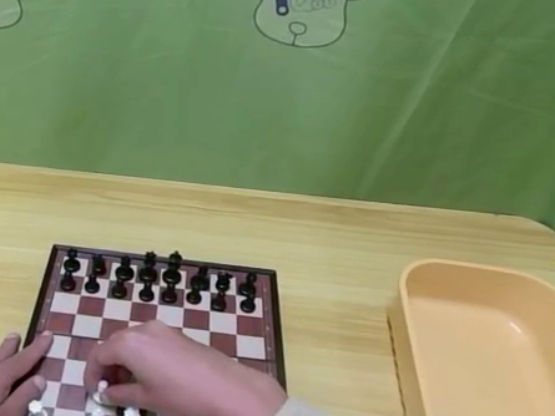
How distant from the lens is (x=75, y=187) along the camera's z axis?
0.71m

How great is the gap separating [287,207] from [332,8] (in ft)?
0.93

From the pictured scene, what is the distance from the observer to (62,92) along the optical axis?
2.098 ft

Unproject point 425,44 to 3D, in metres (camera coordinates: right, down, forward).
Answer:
(0.138, -0.179, 0.646)

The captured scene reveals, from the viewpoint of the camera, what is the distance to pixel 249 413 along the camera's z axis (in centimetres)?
41.4

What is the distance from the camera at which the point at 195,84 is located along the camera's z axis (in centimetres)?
65.3

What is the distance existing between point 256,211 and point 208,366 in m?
0.36

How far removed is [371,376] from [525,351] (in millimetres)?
158

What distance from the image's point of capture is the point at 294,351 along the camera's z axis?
616 mm

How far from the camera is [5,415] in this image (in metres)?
0.42

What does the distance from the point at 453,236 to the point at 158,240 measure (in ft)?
1.17

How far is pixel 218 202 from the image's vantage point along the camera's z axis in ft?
2.49

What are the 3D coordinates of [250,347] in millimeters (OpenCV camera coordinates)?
(-27, 145, 582)

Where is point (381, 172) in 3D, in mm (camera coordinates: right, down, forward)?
(118, -48, 784)

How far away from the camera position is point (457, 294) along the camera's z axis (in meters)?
0.69

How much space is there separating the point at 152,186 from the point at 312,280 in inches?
9.01

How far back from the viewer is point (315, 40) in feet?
2.05
